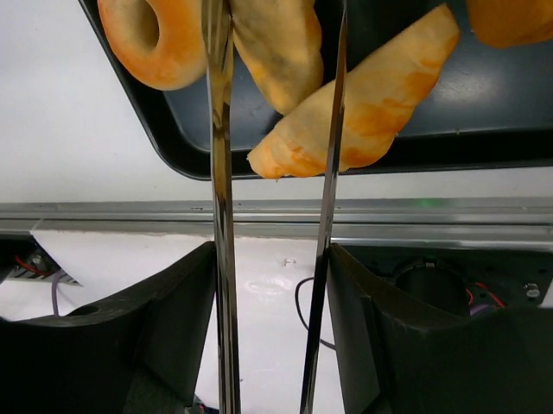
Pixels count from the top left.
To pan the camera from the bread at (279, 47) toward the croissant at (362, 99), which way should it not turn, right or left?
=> left
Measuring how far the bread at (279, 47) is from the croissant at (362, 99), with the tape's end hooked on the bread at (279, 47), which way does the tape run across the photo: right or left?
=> right
